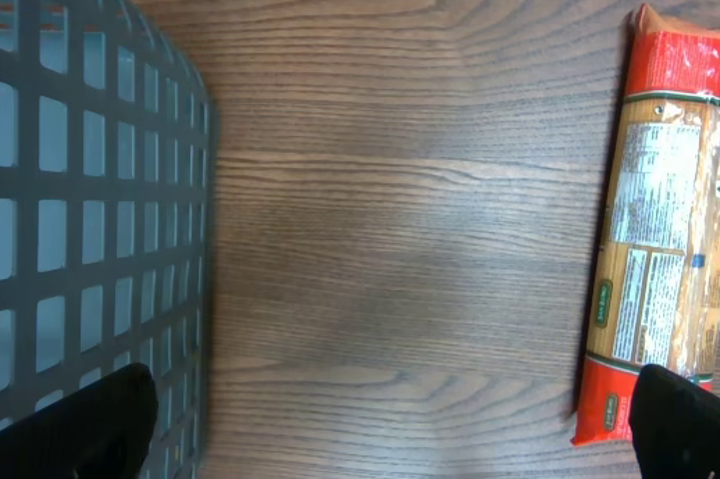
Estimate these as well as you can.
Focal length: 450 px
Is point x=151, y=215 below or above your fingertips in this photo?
above
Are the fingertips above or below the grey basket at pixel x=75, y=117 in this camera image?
below
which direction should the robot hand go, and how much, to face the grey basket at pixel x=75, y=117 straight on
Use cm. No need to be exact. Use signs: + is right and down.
-13, -3
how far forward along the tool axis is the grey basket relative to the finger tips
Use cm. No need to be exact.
12
